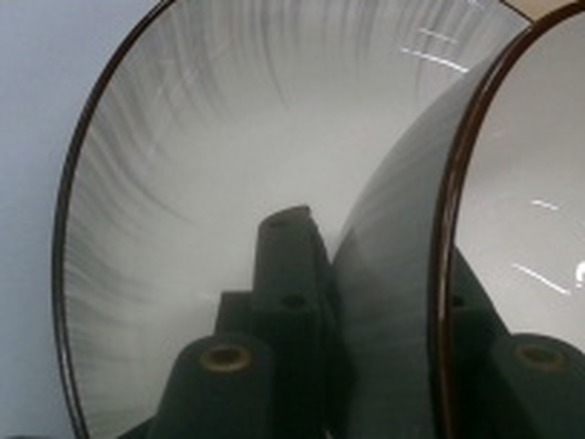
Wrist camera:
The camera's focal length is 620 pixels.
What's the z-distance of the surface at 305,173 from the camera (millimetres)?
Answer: Around 160 mm.
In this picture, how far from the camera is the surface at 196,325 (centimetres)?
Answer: Around 12.9 cm.
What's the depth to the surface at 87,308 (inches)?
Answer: Around 4.0 in.
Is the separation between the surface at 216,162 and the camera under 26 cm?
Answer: Yes.
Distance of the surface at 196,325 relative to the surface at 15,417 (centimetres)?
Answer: Around 3.7 cm.
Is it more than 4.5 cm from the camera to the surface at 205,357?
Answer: Yes.
